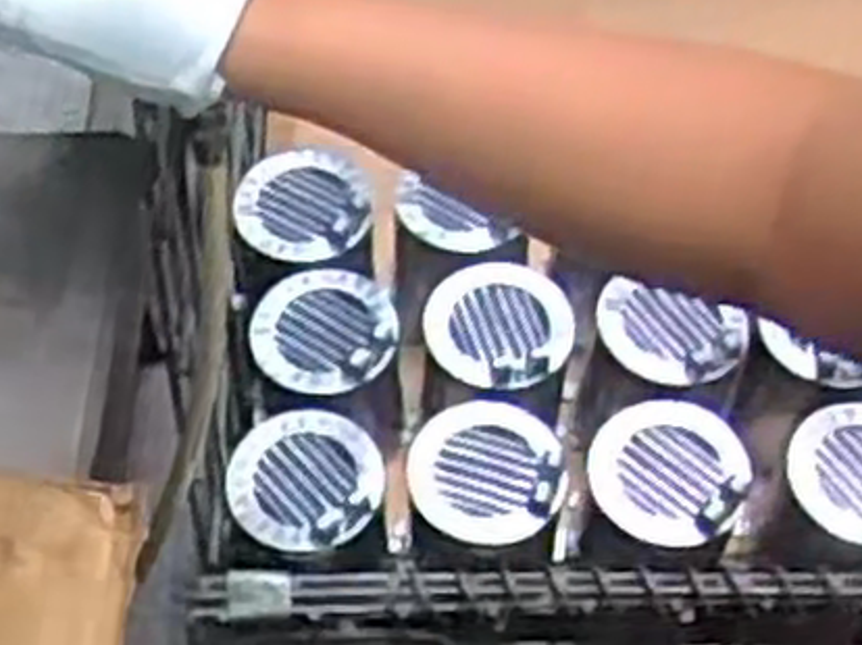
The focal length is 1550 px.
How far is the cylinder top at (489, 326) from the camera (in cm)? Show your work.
Edge pixels: (421, 326), (576, 326)
Real span ≈ 9.0 cm
Span in pixels = 576 - 421 = 155 px
Depth = focal length × real span / span in pixels = 1550 × 9.0 / 155 = 90.0 cm
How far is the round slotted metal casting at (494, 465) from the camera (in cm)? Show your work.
Edge pixels: (405, 474), (565, 474)
Real span ≈ 9.0 cm
Span in pixels = 565 - 405 = 160 px
Depth = focal length × real span / span in pixels = 1550 × 9.0 / 160 = 87.2 cm
